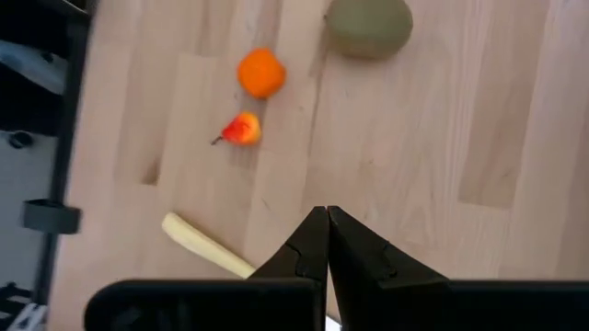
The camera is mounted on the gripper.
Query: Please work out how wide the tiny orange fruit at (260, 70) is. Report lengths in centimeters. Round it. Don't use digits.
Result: Four centimetres.
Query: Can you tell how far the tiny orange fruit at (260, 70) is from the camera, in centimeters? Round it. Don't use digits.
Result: Twenty-five centimetres.
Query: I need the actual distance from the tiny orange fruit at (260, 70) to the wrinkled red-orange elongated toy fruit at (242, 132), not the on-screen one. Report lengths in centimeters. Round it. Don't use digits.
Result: Six centimetres.
